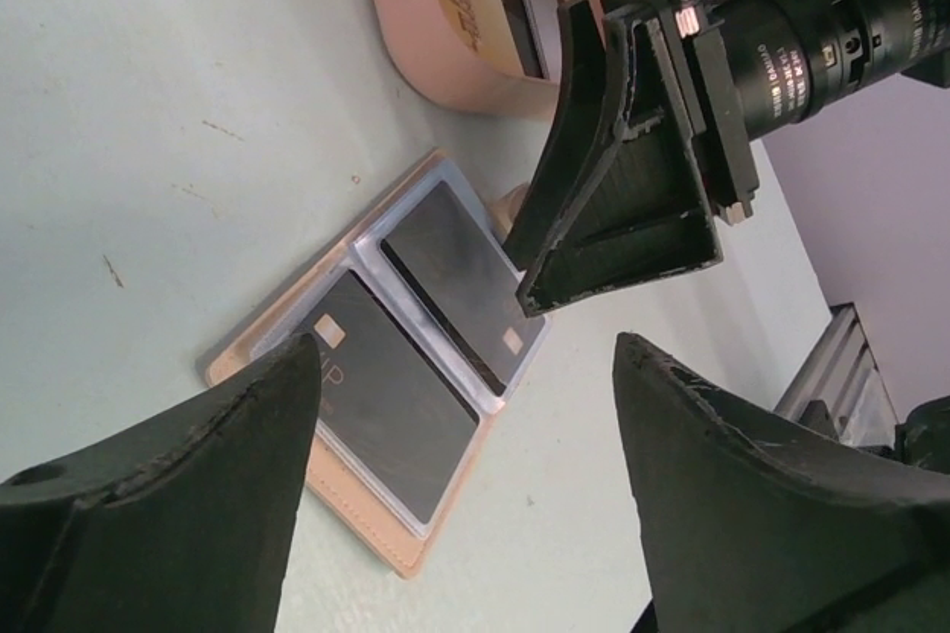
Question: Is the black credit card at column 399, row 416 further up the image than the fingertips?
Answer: No.

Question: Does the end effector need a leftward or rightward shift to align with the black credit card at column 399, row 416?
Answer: I'd say left.

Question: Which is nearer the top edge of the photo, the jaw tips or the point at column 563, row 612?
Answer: The jaw tips are closer to the top edge than the point at column 563, row 612.

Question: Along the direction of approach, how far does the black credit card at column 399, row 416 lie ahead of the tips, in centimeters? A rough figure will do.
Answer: That'd be 3 centimeters.

